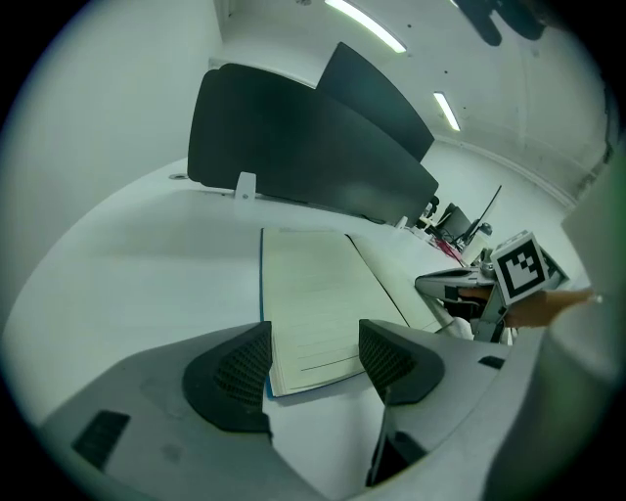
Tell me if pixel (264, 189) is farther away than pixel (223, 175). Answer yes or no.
yes
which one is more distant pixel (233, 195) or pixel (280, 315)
pixel (233, 195)
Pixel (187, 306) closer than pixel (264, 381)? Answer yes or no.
no
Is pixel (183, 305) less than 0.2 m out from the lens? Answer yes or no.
yes
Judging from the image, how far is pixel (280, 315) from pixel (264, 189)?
approx. 0.276 m
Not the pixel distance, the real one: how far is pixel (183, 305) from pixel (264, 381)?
approx. 0.092 m
